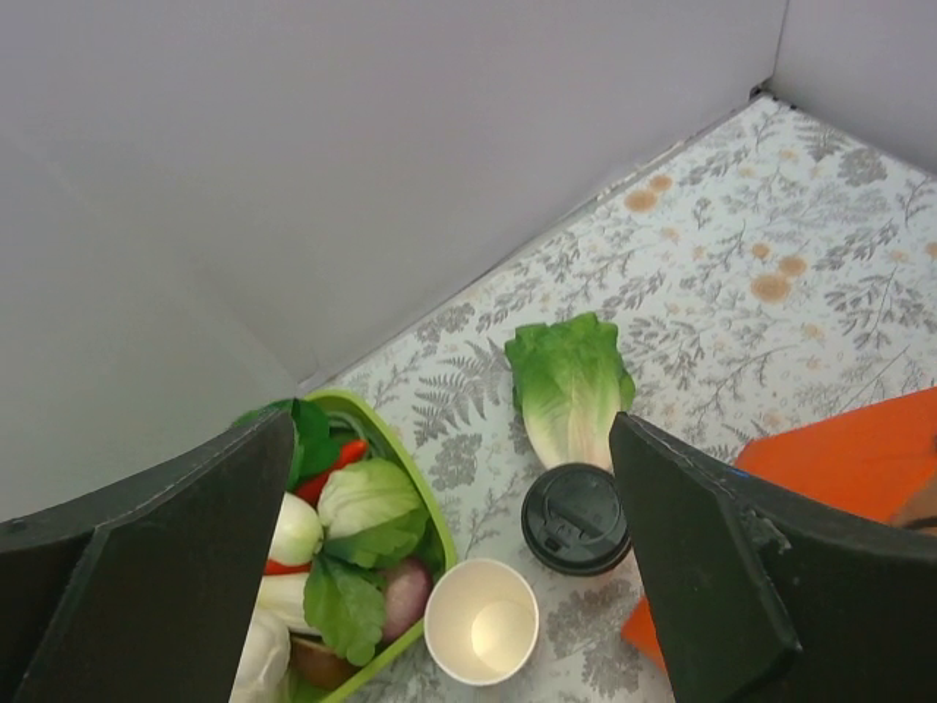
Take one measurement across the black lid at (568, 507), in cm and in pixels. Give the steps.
Physical size ≈ 8.4 cm
Endpoints: (558, 468), (587, 575)
Apparent size = √((587 - 558)² + (575 - 468)²) = 111 px
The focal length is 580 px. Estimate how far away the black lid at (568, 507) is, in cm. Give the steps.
Distance = focal length × physical size / apparent size = 580 × 8.4 / 111 = 43.9 cm
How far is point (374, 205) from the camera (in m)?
0.609
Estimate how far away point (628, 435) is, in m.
0.136
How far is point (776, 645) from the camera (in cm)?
7.3
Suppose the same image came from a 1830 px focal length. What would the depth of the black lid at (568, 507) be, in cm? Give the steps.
Distance = focal length × physical size / apparent size = 1830 × 8.4 / 111 = 138.5 cm
